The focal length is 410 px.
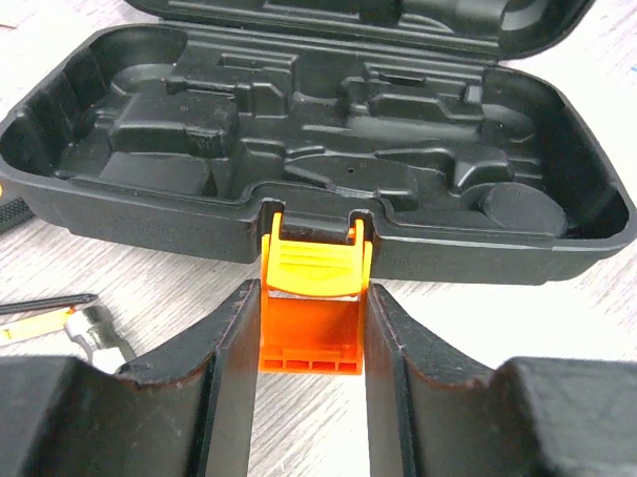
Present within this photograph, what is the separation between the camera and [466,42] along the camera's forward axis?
0.234m

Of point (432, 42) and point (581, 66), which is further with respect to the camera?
point (581, 66)

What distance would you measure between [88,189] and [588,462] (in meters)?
0.149

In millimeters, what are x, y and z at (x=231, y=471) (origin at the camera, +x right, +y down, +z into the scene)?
(-20, 53, 92)

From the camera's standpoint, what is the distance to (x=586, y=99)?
26.3 centimetres

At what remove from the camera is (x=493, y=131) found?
227mm

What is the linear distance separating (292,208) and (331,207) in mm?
13

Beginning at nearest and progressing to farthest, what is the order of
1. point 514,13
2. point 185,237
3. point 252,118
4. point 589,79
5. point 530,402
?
point 530,402, point 185,237, point 252,118, point 514,13, point 589,79

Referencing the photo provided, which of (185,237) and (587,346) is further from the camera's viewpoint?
(587,346)

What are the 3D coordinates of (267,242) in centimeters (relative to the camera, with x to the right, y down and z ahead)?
(-1.7, 0.1, 13.5)

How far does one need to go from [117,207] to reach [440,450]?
0.125 meters

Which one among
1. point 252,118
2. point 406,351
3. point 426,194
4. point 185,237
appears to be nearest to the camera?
point 406,351

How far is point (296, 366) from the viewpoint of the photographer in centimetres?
14.1

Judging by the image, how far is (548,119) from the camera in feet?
0.717

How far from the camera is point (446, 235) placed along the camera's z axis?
0.466 feet

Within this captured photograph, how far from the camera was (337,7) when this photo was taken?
234mm

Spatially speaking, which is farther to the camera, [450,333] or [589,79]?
[589,79]

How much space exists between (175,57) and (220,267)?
12.0cm

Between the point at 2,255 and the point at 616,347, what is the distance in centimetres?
34.8

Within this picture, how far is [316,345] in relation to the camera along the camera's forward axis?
14.1 centimetres

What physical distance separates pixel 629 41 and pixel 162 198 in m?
0.314

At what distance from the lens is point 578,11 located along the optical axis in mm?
218

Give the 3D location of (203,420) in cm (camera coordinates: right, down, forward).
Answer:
(-1.9, 3.1, 6.8)
